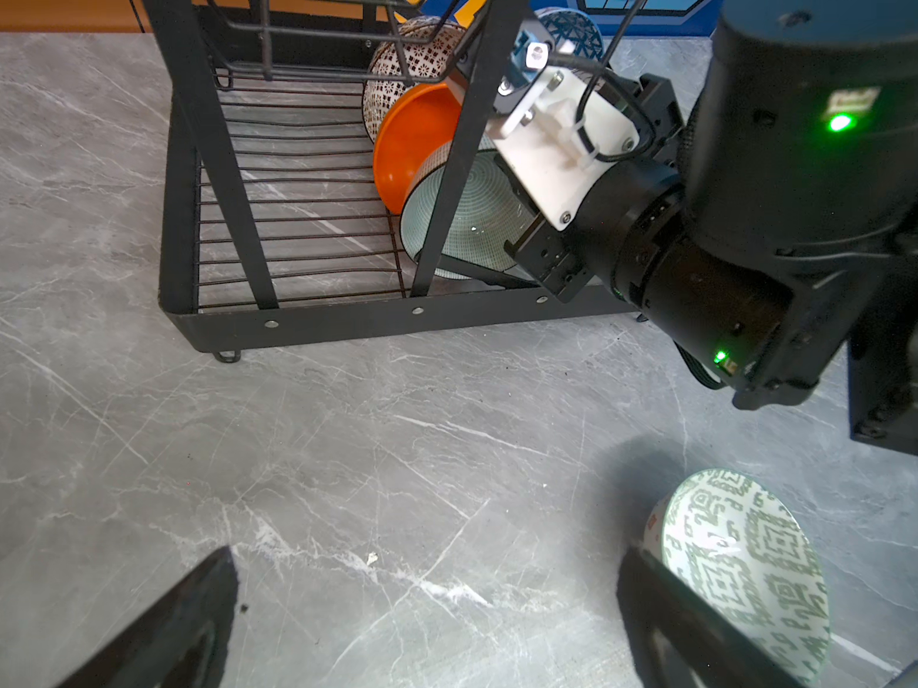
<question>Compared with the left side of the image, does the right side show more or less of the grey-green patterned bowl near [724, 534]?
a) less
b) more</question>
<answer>b)</answer>
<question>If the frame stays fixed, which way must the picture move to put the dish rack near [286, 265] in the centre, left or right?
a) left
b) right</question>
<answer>b)</answer>
